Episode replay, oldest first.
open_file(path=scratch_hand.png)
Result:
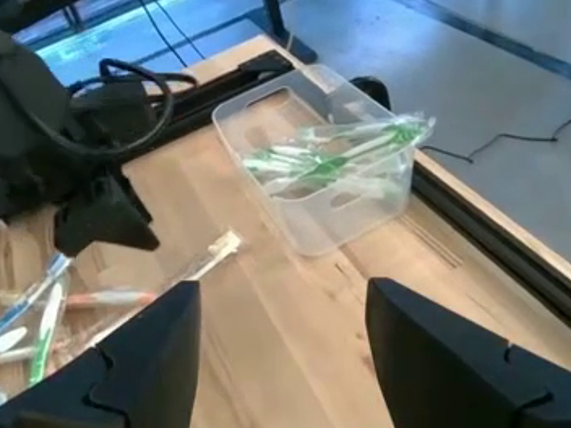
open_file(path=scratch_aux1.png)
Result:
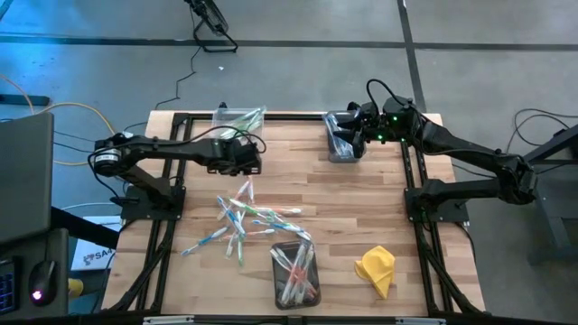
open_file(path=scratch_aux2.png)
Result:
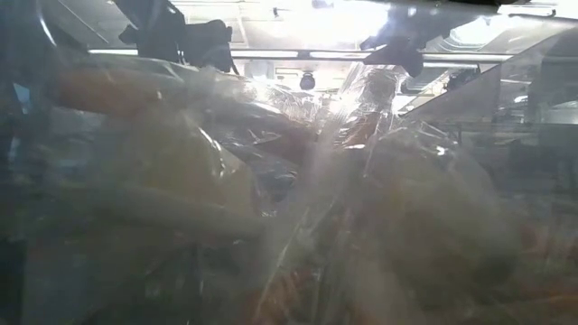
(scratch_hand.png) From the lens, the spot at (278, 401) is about 39.7 cm away.
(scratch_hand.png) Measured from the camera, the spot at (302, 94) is 64.4 cm away.
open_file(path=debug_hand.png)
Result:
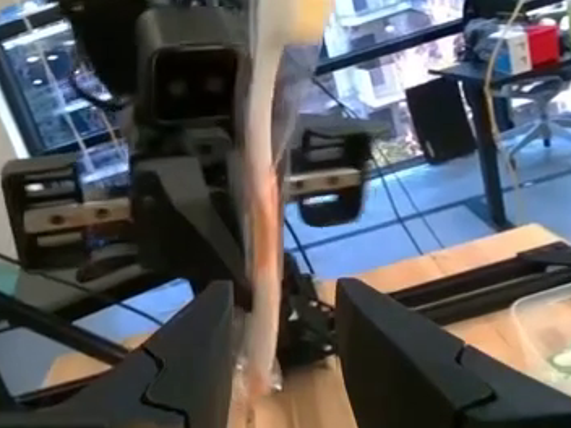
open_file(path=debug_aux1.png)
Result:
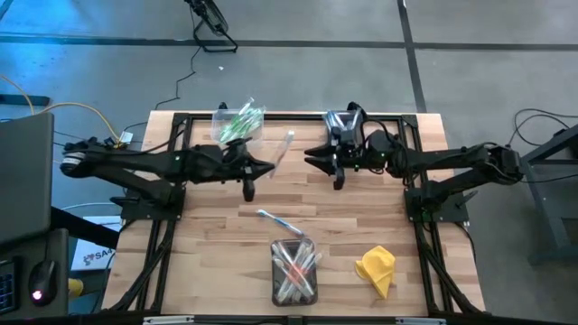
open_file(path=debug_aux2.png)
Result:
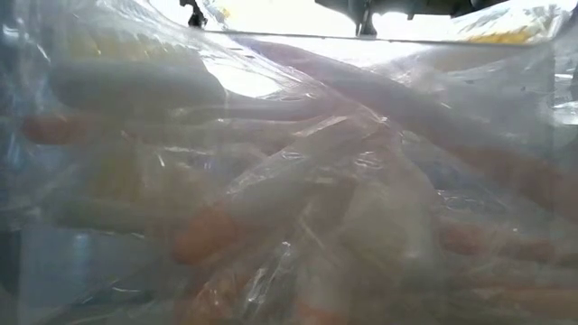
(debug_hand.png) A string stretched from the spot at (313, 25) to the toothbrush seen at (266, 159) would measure 4.2 cm.
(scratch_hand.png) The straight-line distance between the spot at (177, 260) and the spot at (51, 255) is 15.9 cm.
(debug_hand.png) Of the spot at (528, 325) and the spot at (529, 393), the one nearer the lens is the spot at (529, 393).
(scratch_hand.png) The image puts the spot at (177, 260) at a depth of 52.8 cm.
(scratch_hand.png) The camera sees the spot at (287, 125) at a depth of 64.6 cm.
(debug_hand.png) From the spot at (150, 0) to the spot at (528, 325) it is 52.5 cm.
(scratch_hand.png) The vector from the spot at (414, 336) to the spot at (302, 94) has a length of 58.5 cm.
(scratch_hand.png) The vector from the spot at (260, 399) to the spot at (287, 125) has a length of 35.1 cm.
